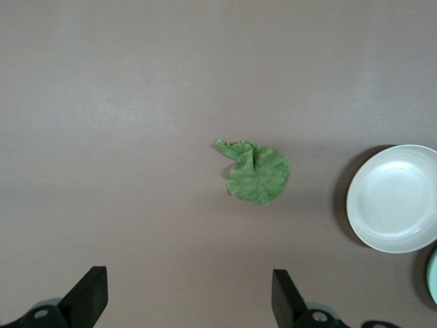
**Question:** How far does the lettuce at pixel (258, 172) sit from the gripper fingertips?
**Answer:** ~35.6 cm

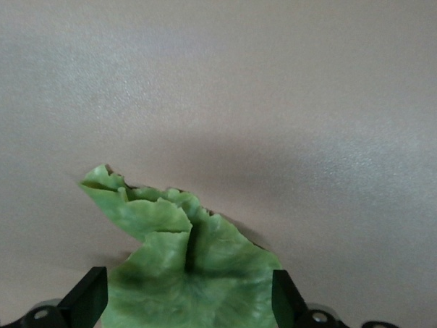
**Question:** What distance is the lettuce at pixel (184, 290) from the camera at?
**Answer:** ~16.6 cm

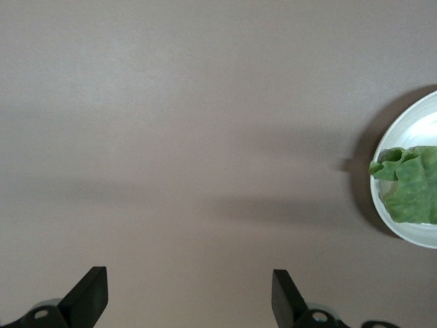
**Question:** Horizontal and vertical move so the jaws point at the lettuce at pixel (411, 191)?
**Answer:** right 25.5 cm, then up 3.0 cm

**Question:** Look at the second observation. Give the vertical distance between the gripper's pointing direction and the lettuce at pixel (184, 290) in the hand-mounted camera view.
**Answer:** down 0.5 cm

